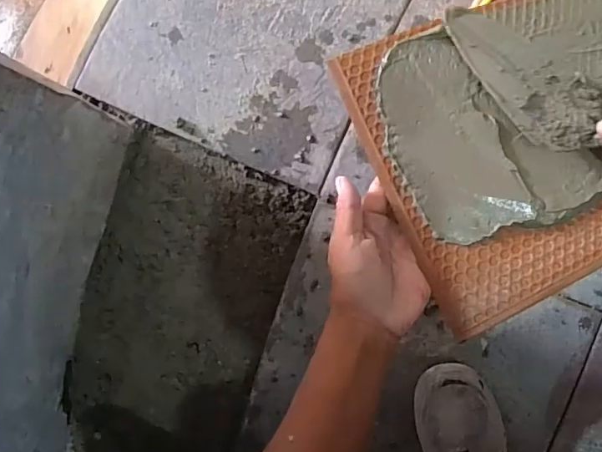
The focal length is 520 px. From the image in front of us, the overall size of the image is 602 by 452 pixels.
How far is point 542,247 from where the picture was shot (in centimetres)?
38.7

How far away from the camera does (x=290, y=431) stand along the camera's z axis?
1.179ft

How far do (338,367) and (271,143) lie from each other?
0.347 metres

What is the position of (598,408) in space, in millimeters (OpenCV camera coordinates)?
(385, 255, 576)

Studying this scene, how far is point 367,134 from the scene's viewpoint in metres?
0.413

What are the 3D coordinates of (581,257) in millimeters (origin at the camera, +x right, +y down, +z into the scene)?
(231, 27, 380)

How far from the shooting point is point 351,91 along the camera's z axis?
417 mm

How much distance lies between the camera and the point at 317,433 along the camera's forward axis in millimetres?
346

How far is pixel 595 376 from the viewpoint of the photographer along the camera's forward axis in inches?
22.78

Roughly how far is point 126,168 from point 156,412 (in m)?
0.323

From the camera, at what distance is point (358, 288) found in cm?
37.4

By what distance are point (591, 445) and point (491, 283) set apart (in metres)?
0.390

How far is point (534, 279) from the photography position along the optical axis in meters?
0.386

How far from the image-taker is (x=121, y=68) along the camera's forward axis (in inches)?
26.49

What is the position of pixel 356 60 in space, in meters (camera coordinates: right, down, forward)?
(0.041, -0.139, 0.419)
